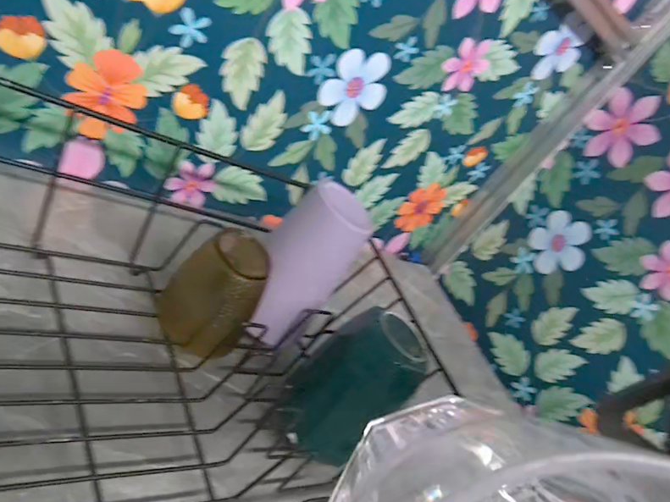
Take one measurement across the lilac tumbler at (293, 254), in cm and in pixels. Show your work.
True span ≈ 7.1 cm
Opposite edges: (270, 233), (334, 290)
Span in pixels = √((334 - 270)² + (290 - 233)²) = 86 px
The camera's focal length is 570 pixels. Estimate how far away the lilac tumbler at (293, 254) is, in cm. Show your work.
Depth = focal length · true span / span in pixels = 570 · 7.1 / 86 = 47.1 cm
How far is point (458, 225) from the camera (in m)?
0.933
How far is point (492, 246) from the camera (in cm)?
92.3
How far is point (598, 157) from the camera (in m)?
0.810
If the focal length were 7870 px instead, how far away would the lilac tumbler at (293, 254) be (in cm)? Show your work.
Depth = focal length · true span / span in pixels = 7870 · 7.1 / 86 = 649.7 cm
